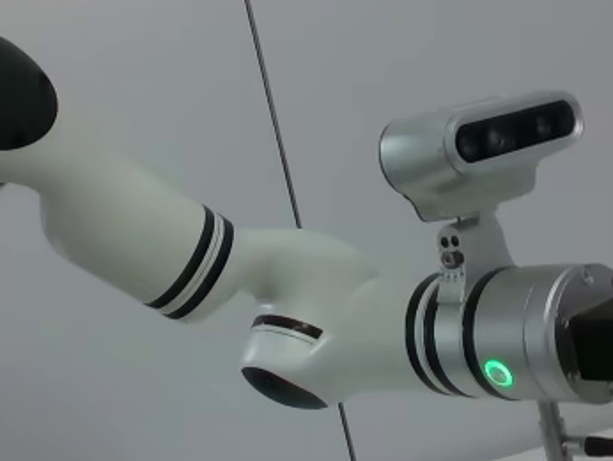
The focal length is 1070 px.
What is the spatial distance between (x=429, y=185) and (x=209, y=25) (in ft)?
1.409

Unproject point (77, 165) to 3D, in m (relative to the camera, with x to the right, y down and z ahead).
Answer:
(-0.108, -0.031, 0.507)

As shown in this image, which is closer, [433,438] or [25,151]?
[25,151]

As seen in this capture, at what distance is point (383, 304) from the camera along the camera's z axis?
0.545 meters

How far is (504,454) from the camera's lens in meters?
0.909

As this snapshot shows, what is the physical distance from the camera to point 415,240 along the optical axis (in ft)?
2.942

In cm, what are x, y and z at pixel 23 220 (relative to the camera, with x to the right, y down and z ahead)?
(-22.8, -0.8, 86.9)

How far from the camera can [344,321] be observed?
0.556m

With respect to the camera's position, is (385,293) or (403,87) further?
(403,87)

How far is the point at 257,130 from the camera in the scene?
87.9 centimetres

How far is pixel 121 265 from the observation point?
21.10 inches

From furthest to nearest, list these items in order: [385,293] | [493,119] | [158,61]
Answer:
[158,61], [385,293], [493,119]

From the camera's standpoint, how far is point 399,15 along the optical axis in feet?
2.917

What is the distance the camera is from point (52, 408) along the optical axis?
87.7 centimetres

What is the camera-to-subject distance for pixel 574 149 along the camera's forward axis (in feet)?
2.982

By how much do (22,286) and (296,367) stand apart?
379mm

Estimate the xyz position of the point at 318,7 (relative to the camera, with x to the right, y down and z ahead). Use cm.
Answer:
(0.9, -18.3, 88.2)

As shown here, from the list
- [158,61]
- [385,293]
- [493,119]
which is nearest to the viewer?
[493,119]

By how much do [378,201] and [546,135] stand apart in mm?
412

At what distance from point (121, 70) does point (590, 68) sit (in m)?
0.392

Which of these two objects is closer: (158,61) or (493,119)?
(493,119)

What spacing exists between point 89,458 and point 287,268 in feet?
1.277

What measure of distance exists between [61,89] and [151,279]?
1.209ft
